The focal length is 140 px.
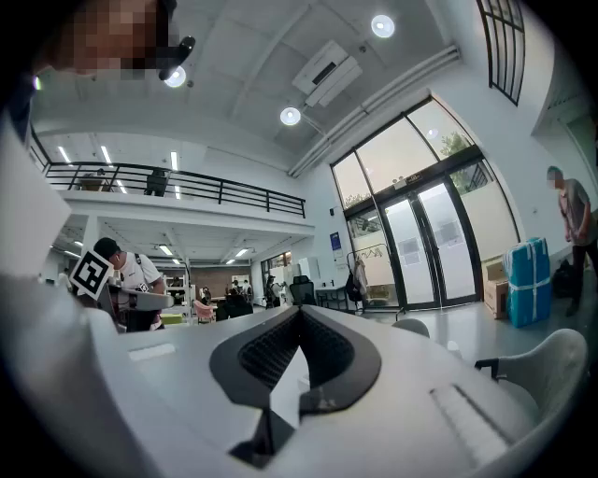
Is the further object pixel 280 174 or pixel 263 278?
pixel 263 278

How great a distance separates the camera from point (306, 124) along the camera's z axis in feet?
11.659

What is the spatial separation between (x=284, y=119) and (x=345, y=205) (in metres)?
2.687

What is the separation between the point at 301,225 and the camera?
12.646 ft

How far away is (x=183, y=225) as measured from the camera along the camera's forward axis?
2.251 metres

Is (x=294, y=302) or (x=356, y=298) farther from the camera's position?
(x=356, y=298)

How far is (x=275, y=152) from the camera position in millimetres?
4223

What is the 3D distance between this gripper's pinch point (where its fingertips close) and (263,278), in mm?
6450

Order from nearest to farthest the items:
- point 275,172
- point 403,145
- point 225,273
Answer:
1. point 403,145
2. point 275,172
3. point 225,273

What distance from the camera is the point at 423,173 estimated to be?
2.076m

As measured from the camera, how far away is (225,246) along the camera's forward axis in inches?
175.09

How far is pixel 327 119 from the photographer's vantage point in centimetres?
328.4

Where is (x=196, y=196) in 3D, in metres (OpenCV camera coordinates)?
(-2.199, -0.850, 2.493)

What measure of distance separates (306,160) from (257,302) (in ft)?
20.791

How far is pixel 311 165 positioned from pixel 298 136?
1.040m

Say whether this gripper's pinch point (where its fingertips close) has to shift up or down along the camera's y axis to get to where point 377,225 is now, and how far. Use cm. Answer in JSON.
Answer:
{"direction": "up", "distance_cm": 31.2}

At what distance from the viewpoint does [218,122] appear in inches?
120.12

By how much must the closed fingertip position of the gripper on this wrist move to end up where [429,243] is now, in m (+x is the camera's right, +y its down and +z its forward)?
(2.368, 0.062, 1.974)

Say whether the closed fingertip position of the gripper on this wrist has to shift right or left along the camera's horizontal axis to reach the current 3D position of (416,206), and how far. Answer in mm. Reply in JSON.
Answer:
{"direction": "right", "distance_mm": 2251}

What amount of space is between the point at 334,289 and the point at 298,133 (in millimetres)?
4596

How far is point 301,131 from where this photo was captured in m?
3.757

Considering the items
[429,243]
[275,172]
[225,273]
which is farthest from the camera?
[225,273]

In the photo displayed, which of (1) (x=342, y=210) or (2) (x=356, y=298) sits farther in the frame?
(1) (x=342, y=210)

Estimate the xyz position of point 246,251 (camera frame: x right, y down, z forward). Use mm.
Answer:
(-1895, 500, 4609)

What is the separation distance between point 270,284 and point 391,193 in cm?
384.8

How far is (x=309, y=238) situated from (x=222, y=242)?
270.4cm

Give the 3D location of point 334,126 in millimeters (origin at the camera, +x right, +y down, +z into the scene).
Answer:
(854, -2845, 3026)
